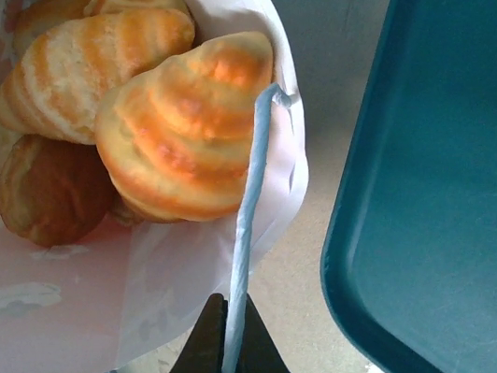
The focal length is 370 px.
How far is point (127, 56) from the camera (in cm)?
16.6
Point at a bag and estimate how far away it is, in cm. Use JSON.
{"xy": [42, 310], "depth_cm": 17.7}
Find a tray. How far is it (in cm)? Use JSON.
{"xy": [422, 256], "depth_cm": 15.0}
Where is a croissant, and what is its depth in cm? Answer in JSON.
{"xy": [47, 13], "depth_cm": 21.2}
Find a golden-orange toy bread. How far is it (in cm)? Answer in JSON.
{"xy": [175, 127], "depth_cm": 14.2}
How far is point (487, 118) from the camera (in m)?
0.13
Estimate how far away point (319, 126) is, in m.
0.20
